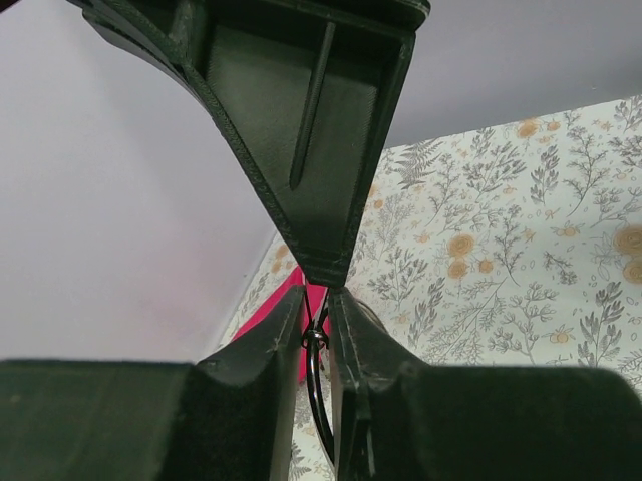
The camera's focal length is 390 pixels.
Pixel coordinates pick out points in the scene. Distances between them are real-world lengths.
Q: I'm wondering how far pixel [70, 152] is from pixel [575, 401].
A: That's roughly 774 millimetres.
Q: Which one is more distant from the lens: pixel [464, 174] or pixel [260, 273]?
A: The farther one is pixel [260, 273].
Q: What distance is there between pixel [260, 273] and pixel [218, 258]?
A: Straight line: 96 millimetres.
Q: Tell which is farther away: pixel [70, 152] or pixel [575, 401].
A: Looks like pixel [70, 152].
Q: Depth comparison between pixel [260, 186] and pixel [141, 155]: which is farther?
A: Pixel [141, 155] is deeper.
Q: how far pixel [260, 186] from pixel [141, 155]
A: Approximately 703 millimetres.
Q: Find the depth of pixel [218, 258].
A: The camera is 842 millimetres from pixel [218, 258].
